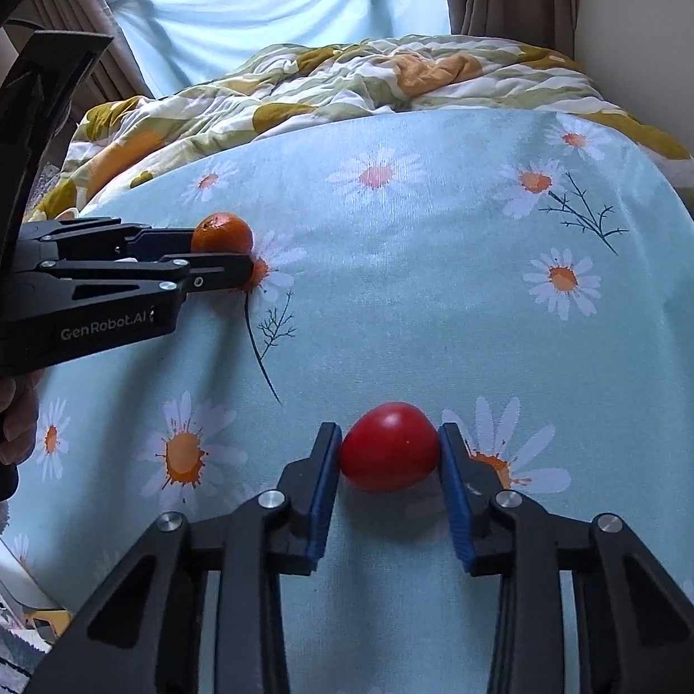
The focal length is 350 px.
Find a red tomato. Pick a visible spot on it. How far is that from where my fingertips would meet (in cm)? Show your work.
Where the fingertips would meet: pixel (389, 443), depth ≈ 12.9 cm
Red tomato: pixel (389, 449), depth ≈ 10.6 cm
Ahead = object depth - fingertip depth = 10.6 - 12.9 = -2.3 cm
Right of the fingertips ≈ 0.0 cm
Down from the fingertips ≈ -0.4 cm
Distance = √(ahead² + right² + down²) = √((-2.3)² + 0.0² + (-0.4)²) = 2.3 cm
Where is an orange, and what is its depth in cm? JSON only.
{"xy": [221, 231], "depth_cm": 15.8}
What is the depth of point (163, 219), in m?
0.226
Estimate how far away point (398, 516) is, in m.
0.119
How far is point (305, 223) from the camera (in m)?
0.190
